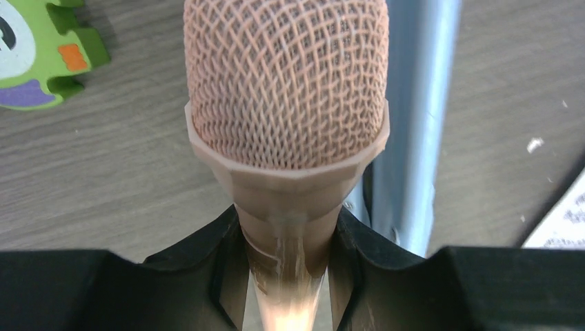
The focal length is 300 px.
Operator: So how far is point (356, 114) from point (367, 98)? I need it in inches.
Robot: ~0.2 in.
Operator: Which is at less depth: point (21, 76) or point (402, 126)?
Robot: Point (21, 76).
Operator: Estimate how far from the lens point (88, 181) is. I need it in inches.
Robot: ~5.8 in.
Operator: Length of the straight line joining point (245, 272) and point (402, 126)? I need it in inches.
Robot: ~4.1 in.
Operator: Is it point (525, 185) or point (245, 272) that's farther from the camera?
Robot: Point (525, 185).
